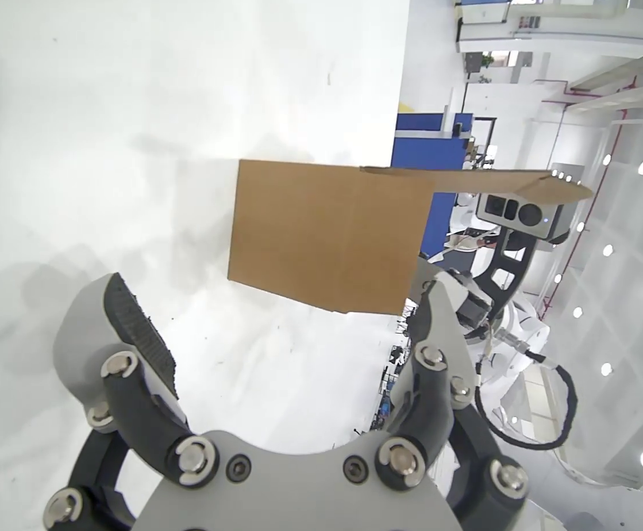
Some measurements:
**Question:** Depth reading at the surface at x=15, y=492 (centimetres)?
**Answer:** 9 centimetres from the camera.

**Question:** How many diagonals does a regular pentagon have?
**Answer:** A regular pentagon has five diagonals.

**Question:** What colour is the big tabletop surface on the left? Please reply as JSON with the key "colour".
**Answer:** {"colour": "white"}

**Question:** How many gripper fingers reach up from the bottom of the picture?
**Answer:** Two fingers

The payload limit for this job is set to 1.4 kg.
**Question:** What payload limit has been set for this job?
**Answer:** The payload limit is set to 1.4 kg.

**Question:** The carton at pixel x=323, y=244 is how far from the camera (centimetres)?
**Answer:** Around 16 centimetres.

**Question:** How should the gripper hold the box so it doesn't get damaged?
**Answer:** Grip it gently by an edge or wall, using only light force so the cardboard doesn't crumple.

